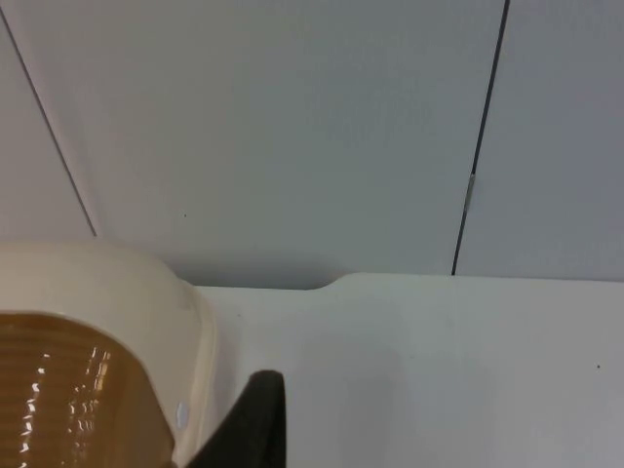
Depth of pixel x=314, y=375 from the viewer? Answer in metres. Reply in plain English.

The z-distance from the camera to pixel x=314, y=375 is 0.575 metres.

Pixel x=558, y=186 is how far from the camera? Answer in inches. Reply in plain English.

Seen from the camera, pixel x=558, y=186 lies at a depth of 21.7 inches.

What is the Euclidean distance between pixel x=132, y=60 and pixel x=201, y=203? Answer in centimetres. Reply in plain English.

Pixel x=132, y=60 and pixel x=201, y=203 sit about 16.3 centimetres from each other.

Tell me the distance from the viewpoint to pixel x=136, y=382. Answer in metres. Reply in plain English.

The distance between the lens and pixel x=136, y=382 is 0.342 metres.

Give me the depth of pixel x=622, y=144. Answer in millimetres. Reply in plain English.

From the viewpoint of this photo, pixel x=622, y=144 is 508 millimetres away.

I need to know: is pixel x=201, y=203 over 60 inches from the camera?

no

